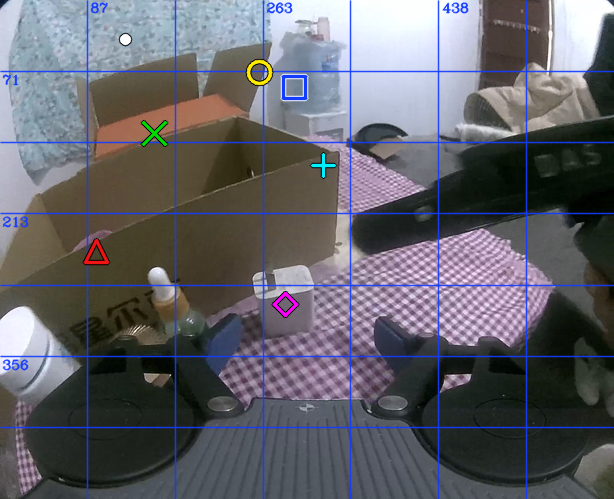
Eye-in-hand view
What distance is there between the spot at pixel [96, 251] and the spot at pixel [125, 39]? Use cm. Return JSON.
{"value_cm": 136.4}
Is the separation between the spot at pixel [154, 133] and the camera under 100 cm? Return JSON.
{"value": true}
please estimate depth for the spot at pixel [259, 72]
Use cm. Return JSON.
{"value_cm": 65.3}
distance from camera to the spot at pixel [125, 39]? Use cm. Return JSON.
{"value_cm": 82.1}
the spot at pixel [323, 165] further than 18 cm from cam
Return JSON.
{"value": true}
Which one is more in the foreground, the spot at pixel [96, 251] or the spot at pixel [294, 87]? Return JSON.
{"value": "spot at pixel [96, 251]"}
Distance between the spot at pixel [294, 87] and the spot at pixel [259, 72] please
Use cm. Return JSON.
{"value_cm": 83.6}
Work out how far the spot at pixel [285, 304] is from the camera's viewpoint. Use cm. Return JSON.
{"value_cm": 20.6}
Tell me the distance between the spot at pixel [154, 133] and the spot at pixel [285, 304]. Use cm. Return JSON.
{"value_cm": 63.2}
